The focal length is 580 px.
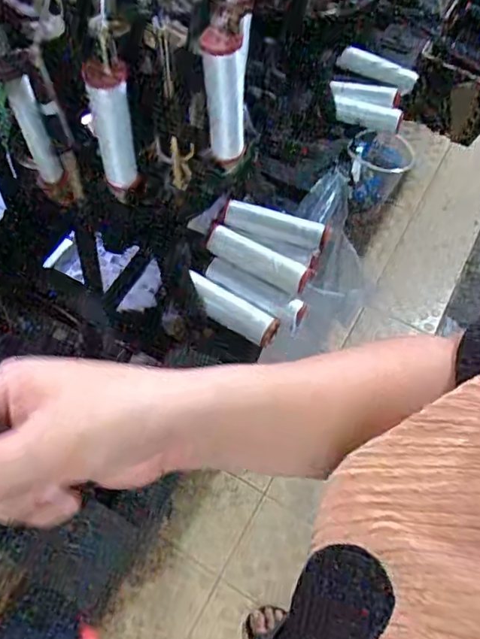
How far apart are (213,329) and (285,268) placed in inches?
5.14

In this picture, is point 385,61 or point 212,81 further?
point 385,61

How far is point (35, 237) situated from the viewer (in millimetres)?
684

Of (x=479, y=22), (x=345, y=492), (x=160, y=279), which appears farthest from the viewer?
(x=479, y=22)

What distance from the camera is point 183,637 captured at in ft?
4.02

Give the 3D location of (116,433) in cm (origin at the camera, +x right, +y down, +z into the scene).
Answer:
(-5.4, 4.9, 25.8)

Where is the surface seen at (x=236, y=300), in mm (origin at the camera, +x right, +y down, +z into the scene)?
(-5, -28, 790)

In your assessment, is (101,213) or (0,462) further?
(101,213)

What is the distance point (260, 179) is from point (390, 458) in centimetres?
63.1

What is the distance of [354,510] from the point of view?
0.27m

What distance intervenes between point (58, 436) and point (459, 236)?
1572 millimetres

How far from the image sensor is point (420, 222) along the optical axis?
1611 mm

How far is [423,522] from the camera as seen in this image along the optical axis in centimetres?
24.0

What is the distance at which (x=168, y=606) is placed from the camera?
1.25 m

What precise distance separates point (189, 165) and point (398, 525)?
0.49 metres

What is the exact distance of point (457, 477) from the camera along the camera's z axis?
24.4 centimetres

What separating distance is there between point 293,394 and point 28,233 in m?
0.48

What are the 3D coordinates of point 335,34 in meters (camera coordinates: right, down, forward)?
(0.154, -0.459, 0.889)

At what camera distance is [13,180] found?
621 mm

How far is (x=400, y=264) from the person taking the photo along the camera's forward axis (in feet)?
5.24

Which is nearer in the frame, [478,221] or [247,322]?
[247,322]

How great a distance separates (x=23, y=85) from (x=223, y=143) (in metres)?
0.22

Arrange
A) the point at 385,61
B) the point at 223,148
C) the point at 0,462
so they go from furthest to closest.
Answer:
the point at 385,61
the point at 223,148
the point at 0,462
